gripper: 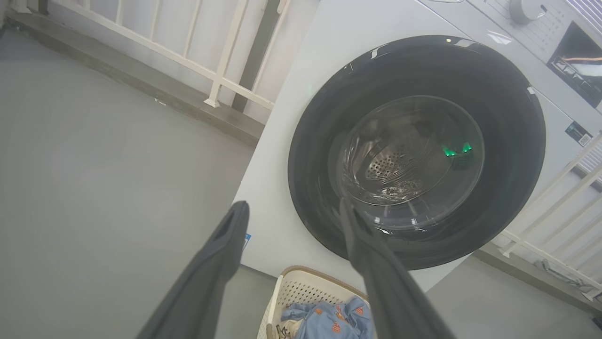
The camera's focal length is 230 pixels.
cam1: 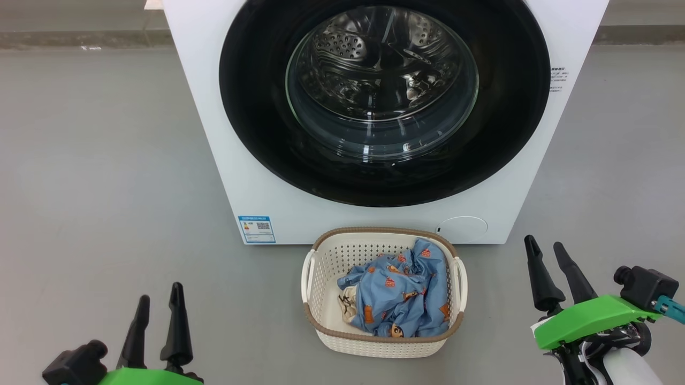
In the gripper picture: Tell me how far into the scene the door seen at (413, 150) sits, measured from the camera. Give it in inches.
19.0 in
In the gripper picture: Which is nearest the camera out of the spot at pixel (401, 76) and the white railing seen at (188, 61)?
The spot at pixel (401, 76)
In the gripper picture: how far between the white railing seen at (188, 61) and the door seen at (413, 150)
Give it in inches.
44.3 in
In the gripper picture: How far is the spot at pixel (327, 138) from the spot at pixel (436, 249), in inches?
13.7 in
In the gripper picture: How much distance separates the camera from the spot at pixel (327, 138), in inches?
16.7 in
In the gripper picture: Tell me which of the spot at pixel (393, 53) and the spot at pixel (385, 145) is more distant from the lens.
The spot at pixel (385, 145)
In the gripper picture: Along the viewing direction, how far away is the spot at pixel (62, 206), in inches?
21.4 in
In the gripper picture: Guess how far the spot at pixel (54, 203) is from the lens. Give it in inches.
21.2 in
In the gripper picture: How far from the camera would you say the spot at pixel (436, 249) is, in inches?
19.6 in
